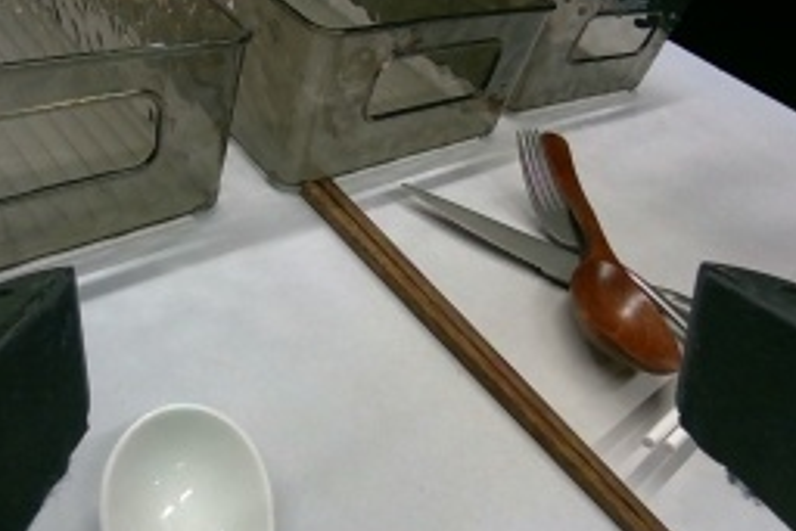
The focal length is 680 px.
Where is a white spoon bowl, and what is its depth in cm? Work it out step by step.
Location: (185, 485)
Endpoints: (101, 510), (272, 510)
Apparent size = 272 - 101 = 171 px
Real size ≈ 4.3 cm
Distance = focal length · real size / apparent size = 680 · 4.3 / 171 = 17.1 cm
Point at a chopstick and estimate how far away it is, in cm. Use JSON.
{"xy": [337, 206], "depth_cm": 28.9}
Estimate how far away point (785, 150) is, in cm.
46.5
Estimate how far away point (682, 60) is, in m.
0.56
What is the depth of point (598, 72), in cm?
42.7
